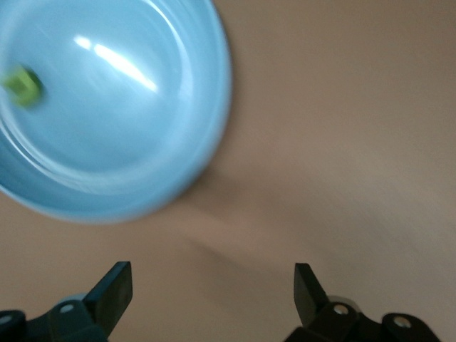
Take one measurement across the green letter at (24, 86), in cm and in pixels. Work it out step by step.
Physical size ≈ 2.3 cm
Edge pixels: (11, 95), (37, 78)
Apparent size = sqrt((37 - 11)^2 + (95 - 78)^2) = 31 px
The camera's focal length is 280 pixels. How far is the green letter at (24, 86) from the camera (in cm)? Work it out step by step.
Distance from the camera = focal length * physical size / apparent size = 280 * 2.3 / 31 = 20.8 cm
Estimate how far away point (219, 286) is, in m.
0.232
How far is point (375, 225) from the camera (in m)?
0.222
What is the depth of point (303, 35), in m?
0.200
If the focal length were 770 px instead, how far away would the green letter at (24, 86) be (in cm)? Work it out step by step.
Distance from the camera = focal length * physical size / apparent size = 770 * 2.3 / 31 = 57.1 cm
